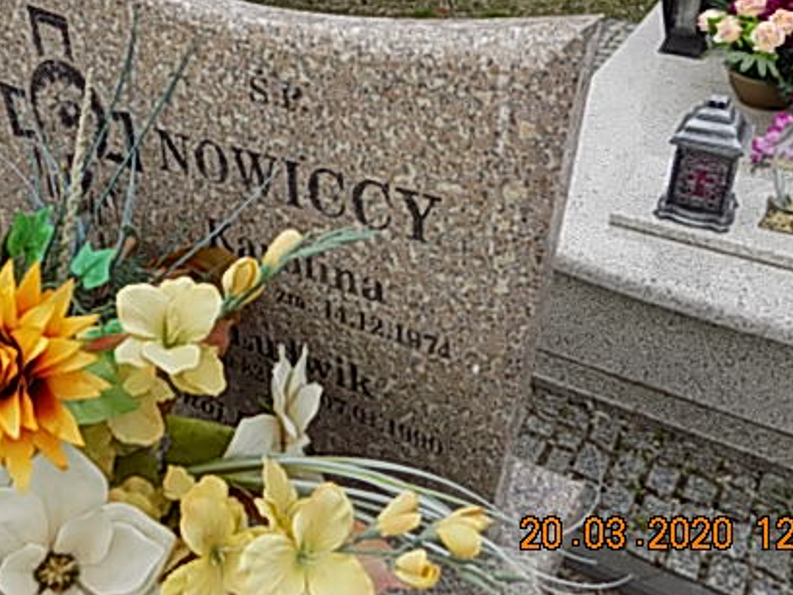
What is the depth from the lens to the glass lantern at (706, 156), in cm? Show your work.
Edges: (721, 96), (691, 228)
Actual span parallel to the image plane ~ 25.2 cm
Apparent span = sqrt((721 - 691)**2 + (228 - 96)**2) = 135 px
Focal length ~ 820 px
Depth = focal length * actual span / apparent span = 820 * 25.2 / 135 = 153.1 cm
